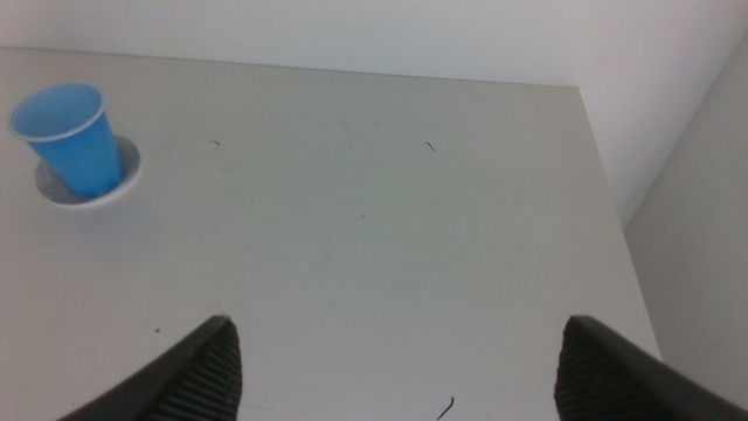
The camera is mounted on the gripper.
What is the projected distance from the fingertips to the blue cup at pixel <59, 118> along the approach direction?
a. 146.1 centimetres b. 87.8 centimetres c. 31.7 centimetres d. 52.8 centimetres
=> c.
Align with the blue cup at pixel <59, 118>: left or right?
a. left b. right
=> a.
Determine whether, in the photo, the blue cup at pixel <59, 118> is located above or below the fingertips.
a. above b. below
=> a.
